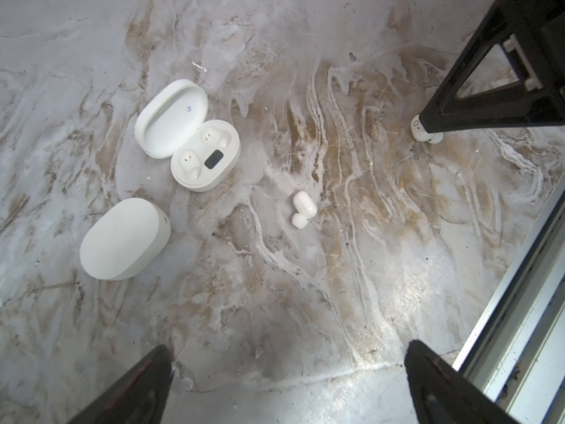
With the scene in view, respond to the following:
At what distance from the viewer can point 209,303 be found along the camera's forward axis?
177 millimetres

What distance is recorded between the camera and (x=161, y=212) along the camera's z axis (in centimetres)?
17.9

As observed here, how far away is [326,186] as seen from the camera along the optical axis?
0.649 feet

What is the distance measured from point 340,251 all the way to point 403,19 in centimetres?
22.6

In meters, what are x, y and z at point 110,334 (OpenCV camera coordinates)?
(-0.127, 0.084, 0.173)

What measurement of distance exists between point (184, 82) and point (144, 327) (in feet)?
0.55

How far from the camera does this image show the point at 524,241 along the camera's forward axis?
0.597 ft

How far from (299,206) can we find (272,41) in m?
0.16

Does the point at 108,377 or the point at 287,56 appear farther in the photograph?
the point at 287,56

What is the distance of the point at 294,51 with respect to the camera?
234mm

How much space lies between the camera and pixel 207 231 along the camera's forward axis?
0.626ft

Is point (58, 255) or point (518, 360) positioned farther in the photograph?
point (58, 255)

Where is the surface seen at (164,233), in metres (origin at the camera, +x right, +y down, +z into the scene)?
(-0.087, 0.015, 0.177)

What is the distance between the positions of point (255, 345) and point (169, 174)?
0.15 meters

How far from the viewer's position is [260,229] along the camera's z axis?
19.0 cm

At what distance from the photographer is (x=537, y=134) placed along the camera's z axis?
205 mm

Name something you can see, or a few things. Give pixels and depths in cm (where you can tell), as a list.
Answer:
- bud [420,132]
- closed case [124,239]: 16.6 cm
- marble-patterned table [320,293]: 17.6 cm
